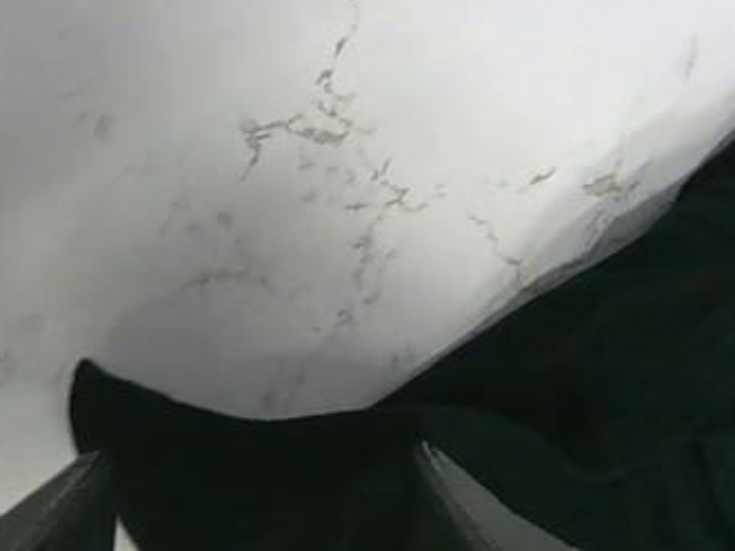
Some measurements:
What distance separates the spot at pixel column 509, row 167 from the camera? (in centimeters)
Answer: 20.9 cm
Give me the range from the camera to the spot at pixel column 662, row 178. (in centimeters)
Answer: 24.1 cm
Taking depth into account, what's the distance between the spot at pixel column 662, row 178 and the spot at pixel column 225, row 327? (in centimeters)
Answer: 12.9 cm
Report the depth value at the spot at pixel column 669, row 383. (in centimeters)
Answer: 23.5 cm
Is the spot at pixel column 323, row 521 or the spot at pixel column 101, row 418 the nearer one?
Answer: the spot at pixel column 101, row 418
